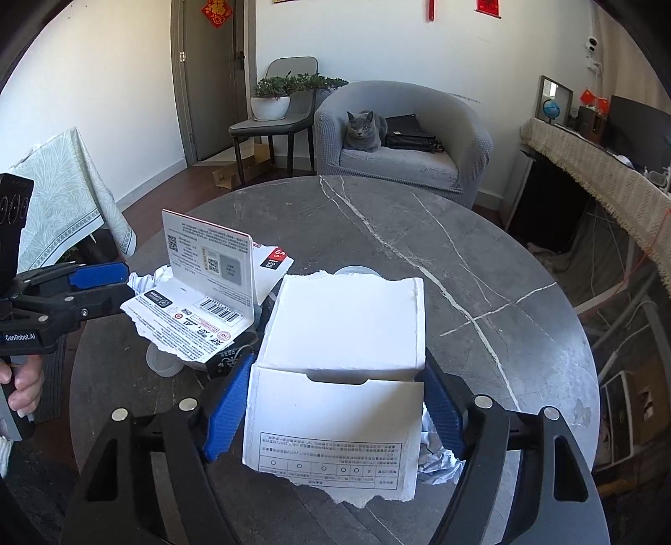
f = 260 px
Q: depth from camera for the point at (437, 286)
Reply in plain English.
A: Close to 20.3 cm.
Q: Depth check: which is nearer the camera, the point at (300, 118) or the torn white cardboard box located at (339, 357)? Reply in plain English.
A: That would be the torn white cardboard box located at (339, 357).
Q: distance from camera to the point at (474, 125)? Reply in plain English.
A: Somewhere near 77.0 cm.
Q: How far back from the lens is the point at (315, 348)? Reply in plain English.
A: 11.0 cm from the camera.
